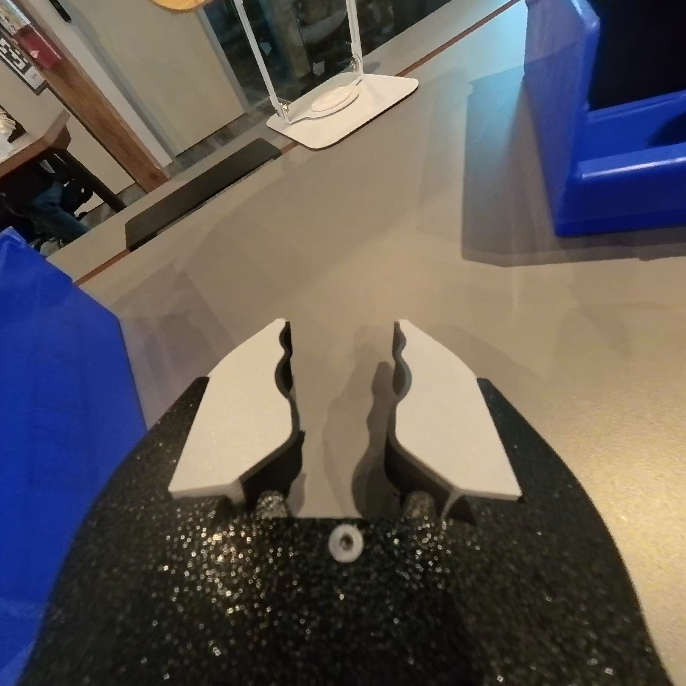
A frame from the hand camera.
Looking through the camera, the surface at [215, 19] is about 268.3 cm away.
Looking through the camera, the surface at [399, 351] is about 12.3 cm away.
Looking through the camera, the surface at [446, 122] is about 30.5 cm away.
